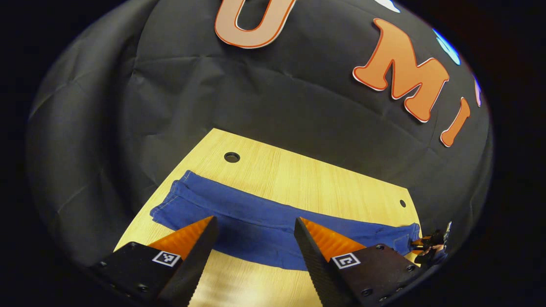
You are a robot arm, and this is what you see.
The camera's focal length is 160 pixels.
Depth estimate for the point at (354, 75), please.
A) 34.0 cm
B) 51.8 cm
A
Distance of the point at (174, 116) from the lens?
A) 27.8 cm
B) 56.6 cm
B
Camera distance of the point at (258, 70)?
A) 22.6 cm
B) 40.4 cm
C) 129.6 cm
D) 72.4 cm
B
